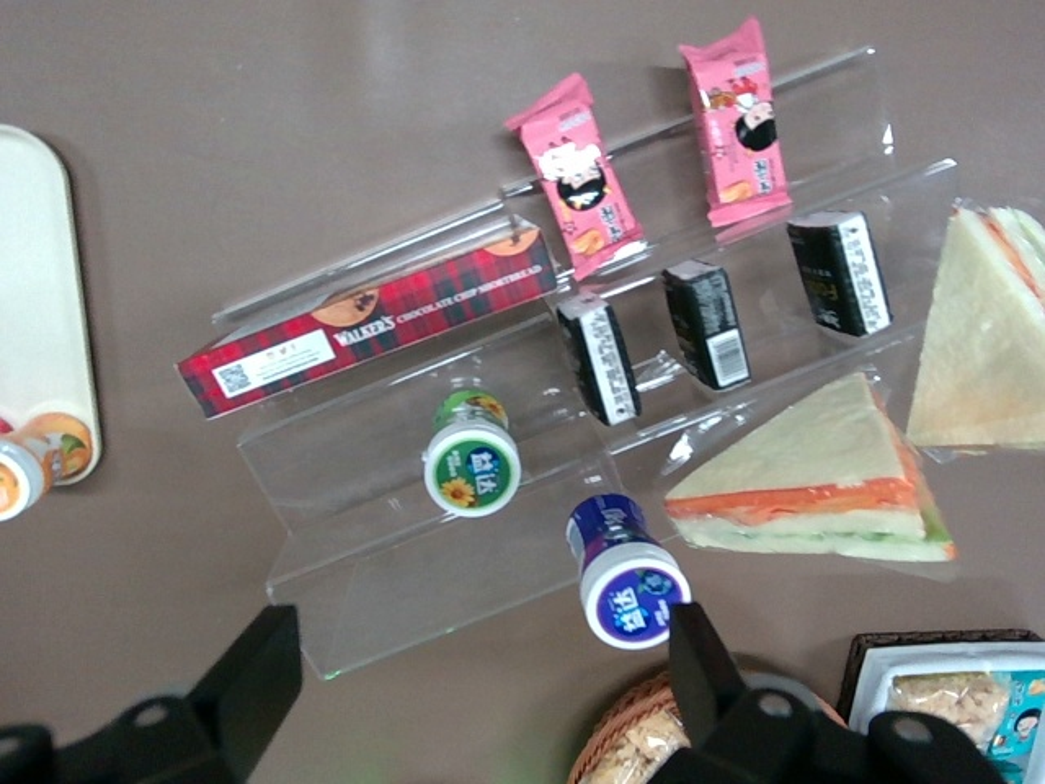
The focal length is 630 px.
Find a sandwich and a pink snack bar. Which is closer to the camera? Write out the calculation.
Sandwich: pixel (982, 368), depth ≈ 34.0 cm
Pink snack bar: pixel (557, 129), depth ≈ 40.5 cm
Comparison: 34.0 < 40.5
Closer: sandwich
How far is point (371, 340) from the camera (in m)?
0.387
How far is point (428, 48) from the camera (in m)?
0.444
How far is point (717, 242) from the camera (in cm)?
43.8
